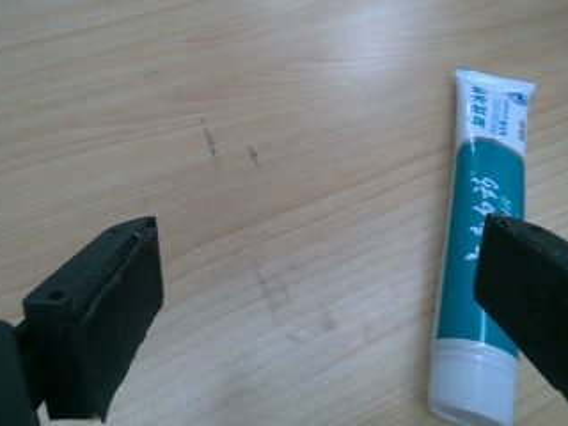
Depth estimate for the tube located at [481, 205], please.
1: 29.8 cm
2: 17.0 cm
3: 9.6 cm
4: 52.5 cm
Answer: 2
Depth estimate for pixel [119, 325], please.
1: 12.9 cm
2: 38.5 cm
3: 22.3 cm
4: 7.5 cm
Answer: 4
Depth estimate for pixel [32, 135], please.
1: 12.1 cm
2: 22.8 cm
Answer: 2
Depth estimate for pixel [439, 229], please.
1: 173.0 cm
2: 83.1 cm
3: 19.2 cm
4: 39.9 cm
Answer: 3
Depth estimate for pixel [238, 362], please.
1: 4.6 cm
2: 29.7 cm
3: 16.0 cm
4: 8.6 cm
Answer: 3
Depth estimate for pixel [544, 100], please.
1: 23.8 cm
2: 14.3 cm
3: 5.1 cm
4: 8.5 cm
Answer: 1
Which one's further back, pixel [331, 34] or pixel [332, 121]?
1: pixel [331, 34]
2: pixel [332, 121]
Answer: 1
